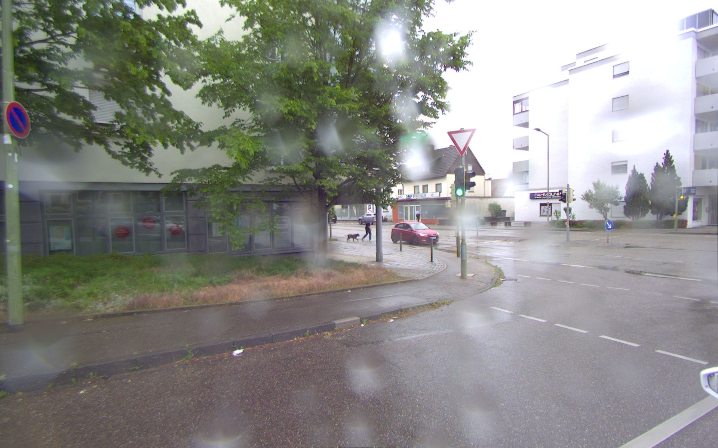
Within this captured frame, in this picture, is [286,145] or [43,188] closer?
[286,145]

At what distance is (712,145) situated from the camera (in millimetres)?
29191

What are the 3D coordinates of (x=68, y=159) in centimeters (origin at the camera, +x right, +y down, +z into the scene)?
(-758, -167, 950)

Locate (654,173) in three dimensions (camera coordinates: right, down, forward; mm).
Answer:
(23053, -4047, 28969)

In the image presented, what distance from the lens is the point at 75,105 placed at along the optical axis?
6.74 meters

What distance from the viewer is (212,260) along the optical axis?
29.7 feet

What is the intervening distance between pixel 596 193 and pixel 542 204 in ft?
25.6

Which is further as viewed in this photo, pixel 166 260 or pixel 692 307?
pixel 166 260

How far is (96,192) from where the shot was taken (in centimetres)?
1014

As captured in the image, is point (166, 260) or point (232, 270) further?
point (166, 260)

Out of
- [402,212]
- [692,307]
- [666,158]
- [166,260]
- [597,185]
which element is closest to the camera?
[692,307]

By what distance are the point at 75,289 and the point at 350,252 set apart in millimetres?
12518

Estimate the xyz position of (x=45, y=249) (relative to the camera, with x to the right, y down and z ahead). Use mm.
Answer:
(-8139, 573, 9478)

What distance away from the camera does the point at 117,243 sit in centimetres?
1051

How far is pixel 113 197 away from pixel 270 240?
4.65m

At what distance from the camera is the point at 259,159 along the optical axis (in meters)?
8.13

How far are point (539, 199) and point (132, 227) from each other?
126 ft

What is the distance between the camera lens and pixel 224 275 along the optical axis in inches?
284

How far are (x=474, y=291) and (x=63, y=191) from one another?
35.9 feet

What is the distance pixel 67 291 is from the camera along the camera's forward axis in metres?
5.58

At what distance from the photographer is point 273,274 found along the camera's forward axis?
26.4ft

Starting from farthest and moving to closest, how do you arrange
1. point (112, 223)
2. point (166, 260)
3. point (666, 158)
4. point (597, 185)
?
1. point (597, 185)
2. point (666, 158)
3. point (112, 223)
4. point (166, 260)

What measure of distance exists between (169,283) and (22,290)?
1929 millimetres
